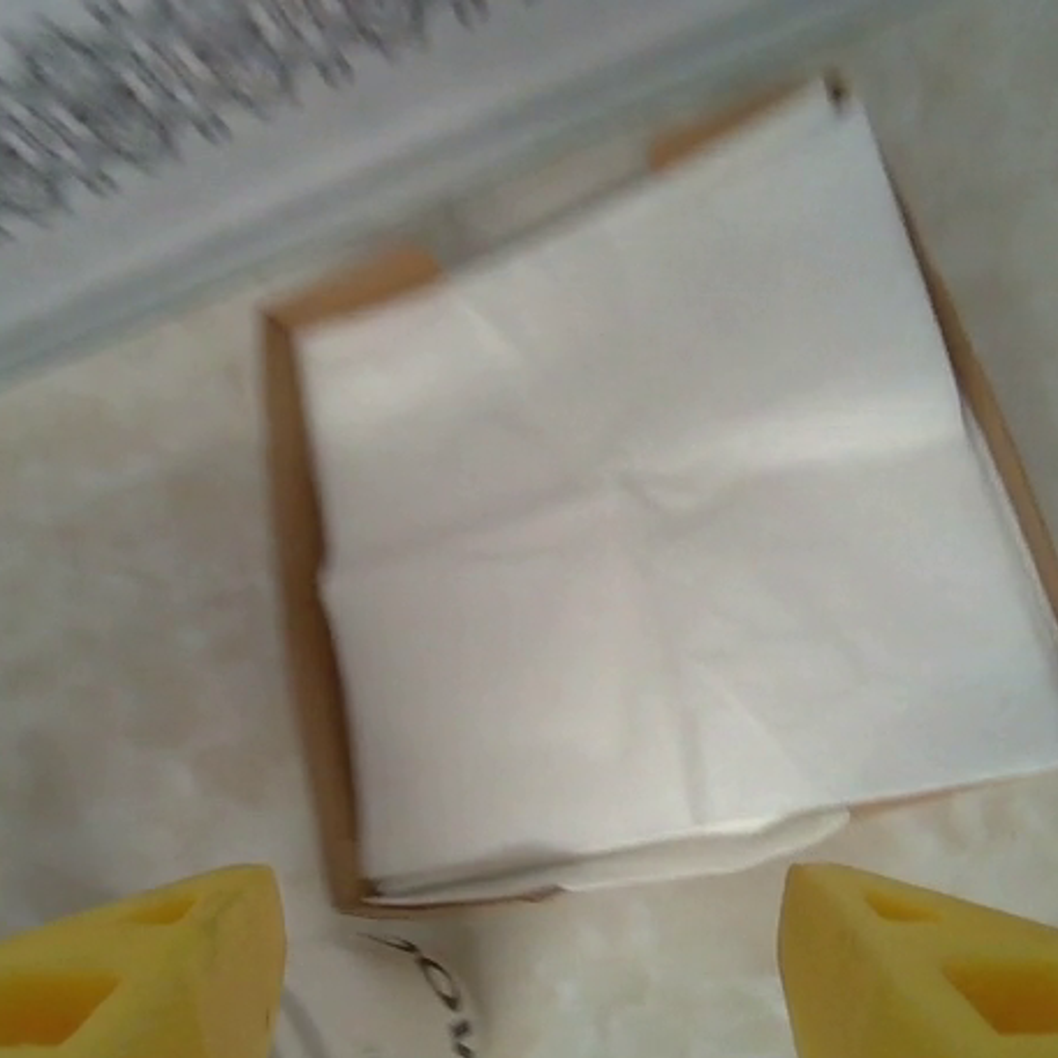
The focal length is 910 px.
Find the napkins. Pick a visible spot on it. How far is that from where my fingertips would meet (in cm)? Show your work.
Where the fingertips would meet: at (532, 909), depth ~ 9.3 cm
Napkins: at (677, 512), depth ~ 26.6 cm
Ahead = object depth - fingertip depth = 26.6 - 9.3 = 17.3 cm
Right of the fingertips ~ 4.3 cm
Down from the fingertips ~ -5.1 cm
Straight-line distance = sqrt(ahead**2 + right**2 + down**2) = sqrt(17.3**2 + 4.3**2 + (-5.1)**2) = 18.5 cm
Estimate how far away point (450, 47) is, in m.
0.37
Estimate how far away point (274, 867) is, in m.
0.33
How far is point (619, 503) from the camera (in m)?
0.28
